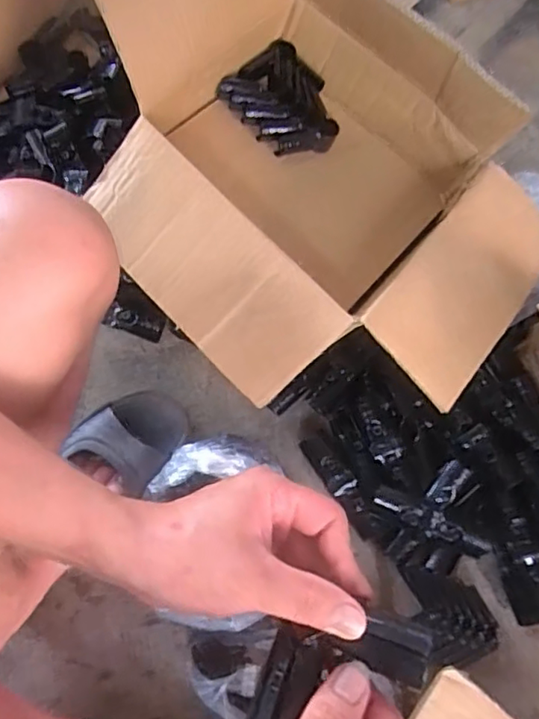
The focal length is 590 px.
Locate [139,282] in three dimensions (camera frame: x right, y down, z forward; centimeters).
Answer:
(-14.4, -8.5, 63.1)

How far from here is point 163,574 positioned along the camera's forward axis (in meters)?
0.320

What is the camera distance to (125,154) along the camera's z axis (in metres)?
0.603

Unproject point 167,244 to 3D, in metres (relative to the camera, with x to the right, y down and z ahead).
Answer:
(-0.110, -0.123, 0.611)

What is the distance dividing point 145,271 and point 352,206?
278 millimetres

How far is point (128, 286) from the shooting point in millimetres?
717

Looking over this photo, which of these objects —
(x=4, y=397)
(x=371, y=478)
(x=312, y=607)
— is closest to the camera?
(x=312, y=607)

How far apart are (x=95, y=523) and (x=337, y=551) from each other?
0.137 m

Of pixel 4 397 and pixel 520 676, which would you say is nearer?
pixel 4 397

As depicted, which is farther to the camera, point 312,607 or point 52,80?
point 52,80

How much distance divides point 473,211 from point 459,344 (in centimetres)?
14.9

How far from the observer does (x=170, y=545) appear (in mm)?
325

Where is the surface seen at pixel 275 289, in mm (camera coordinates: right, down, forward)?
(3, -72, 599)

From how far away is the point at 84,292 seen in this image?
0.376 meters

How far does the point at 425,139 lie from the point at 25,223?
553 millimetres

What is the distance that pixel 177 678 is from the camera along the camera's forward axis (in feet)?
2.155

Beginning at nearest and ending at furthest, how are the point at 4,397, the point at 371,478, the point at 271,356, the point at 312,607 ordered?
1. the point at 312,607
2. the point at 4,397
3. the point at 271,356
4. the point at 371,478

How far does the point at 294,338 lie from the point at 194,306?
110 millimetres

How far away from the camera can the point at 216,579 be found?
0.320 meters

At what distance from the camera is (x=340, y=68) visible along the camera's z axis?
2.459 ft

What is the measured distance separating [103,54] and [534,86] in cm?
65.5

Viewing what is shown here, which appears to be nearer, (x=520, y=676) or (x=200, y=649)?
(x=200, y=649)

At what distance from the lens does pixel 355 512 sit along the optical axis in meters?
0.702
